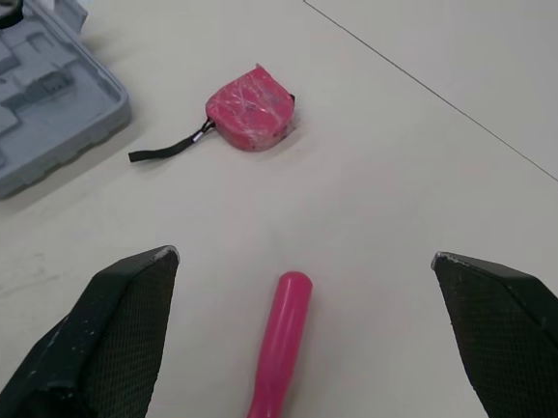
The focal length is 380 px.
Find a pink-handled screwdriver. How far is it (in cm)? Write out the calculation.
Location: (291, 303)
Opposite edges: (258, 364), (293, 372)
Apparent span = √((293 − 258)² + (372 − 364)²) = 36 px
Physical span ≈ 1.9 cm
Depth = focal length × physical span ÷ apparent span = 380 × 1.9 ÷ 36 = 20.1 cm
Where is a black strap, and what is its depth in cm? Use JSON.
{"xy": [173, 150], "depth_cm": 26.6}
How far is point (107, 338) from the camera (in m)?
0.06
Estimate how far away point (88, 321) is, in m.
0.06
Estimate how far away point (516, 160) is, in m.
0.28
